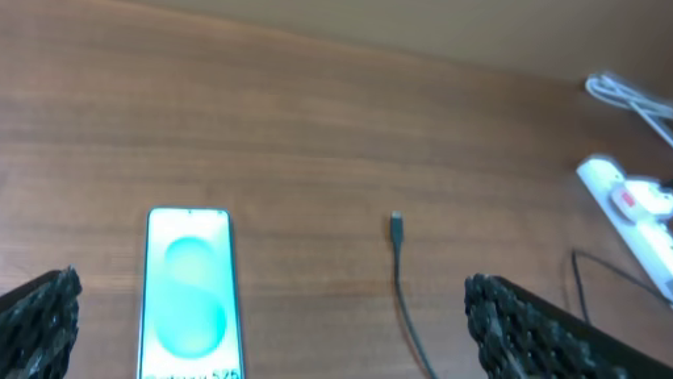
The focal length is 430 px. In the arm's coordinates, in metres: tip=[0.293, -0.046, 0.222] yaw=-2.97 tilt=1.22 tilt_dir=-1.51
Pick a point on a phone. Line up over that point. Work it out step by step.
Phone: at (191, 332)
Where the gripper would land: below the image
Gap right in the image ≈ 0.003 m
Gap up in the image ≈ 0.066 m
Image right, in the arm's axes = (cos(yaw), sin(yaw)) = (cos(-2.97), sin(-2.97)) = (-0.985, -0.171)
Image up, in the arm's axes = (-sin(yaw), cos(yaw)) = (0.171, -0.985)
Move = gap right · image right + gap up · image up = 0.003 · (-0.985, -0.171) + 0.066 · (0.171, -0.985) = (0.008, -0.066) m
Target = tip + move = (0.293, -0.046) + (0.008, -0.066) = (0.301, -0.112) m
Length of the move = √(0.008² + (-0.066)²) = 0.066 m
Lined up before the move (within 0.02 m)? 0.066 ≥ 0.02, so no
